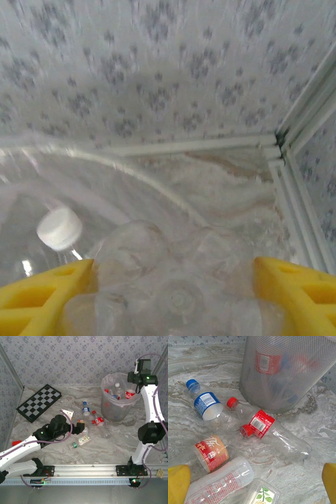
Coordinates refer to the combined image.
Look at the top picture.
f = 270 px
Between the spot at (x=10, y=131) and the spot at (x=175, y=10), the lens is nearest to the spot at (x=175, y=10).
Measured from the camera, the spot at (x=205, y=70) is 37.5 cm away.
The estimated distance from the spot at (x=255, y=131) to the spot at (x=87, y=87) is 32.3 cm.
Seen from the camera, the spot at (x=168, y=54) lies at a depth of 34.6 cm.
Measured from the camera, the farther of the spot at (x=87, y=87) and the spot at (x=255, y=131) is the spot at (x=255, y=131).
